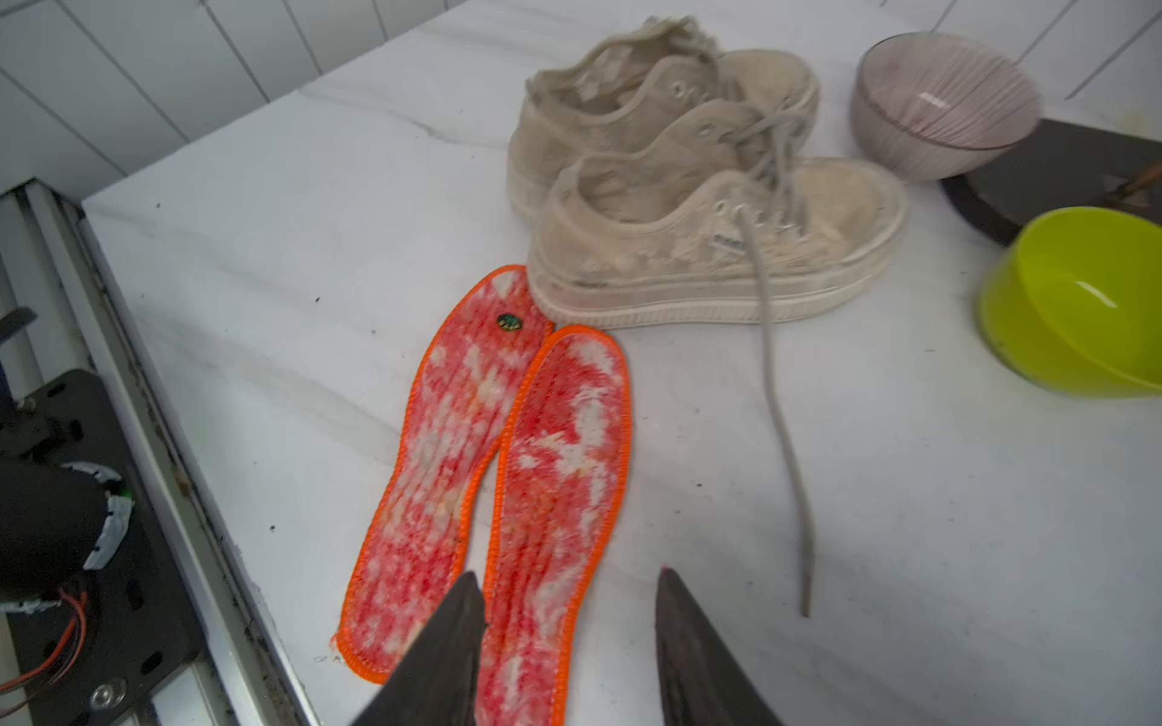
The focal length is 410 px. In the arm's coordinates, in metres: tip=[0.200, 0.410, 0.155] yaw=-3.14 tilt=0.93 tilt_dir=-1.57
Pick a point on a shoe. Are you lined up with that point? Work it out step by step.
Shoe: at (603, 104)
Going straight down, the gripper lands at: (565, 589)
Offset right in the picture ~ 0.023 m
Offset up in the picture ~ 0.279 m
Picture right, in the arm's axes = (cos(yaw), sin(yaw)) = (cos(-3.14), sin(-3.14)) = (-1.000, -0.002)
Picture up, in the arm's axes = (-sin(yaw), cos(yaw)) = (0.002, -1.000)
Move = offset right * picture right + offset up * picture up = 0.023 * (-1.000, -0.002) + 0.279 * (0.002, -1.000) = (-0.022, -0.279) m
New position = tip + move = (0.200, 0.410) + (-0.022, -0.279) = (0.178, 0.131) m
Length of the move = sqrt((-0.022)**2 + (-0.279)**2) = 0.280 m
Lined up (within 0.02 m)? 0.280 >= 0.02, so no
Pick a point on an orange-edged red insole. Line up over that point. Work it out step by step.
Orange-edged red insole: at (490, 339)
Going straight down, the gripper lands at: (565, 589)
Offset right in the picture ~ -0.052 m
Offset up in the picture ~ 0.140 m
Picture right, in the arm's axes = (cos(yaw), sin(yaw)) = (cos(-3.14), sin(-3.14)) = (-1.000, -0.002)
Picture up, in the arm's axes = (-sin(yaw), cos(yaw)) = (0.002, -1.000)
Move = offset right * picture right + offset up * picture up = -0.052 * (-1.000, -0.002) + 0.140 * (0.002, -1.000) = (0.052, -0.140) m
New position = tip + move = (0.200, 0.410) + (0.052, -0.140) = (0.252, 0.270) m
Length of the move = sqrt(0.052**2 + (-0.140)**2) = 0.149 m
Lined up before the move (within 0.02 m)? 0.149 >= 0.02, so no
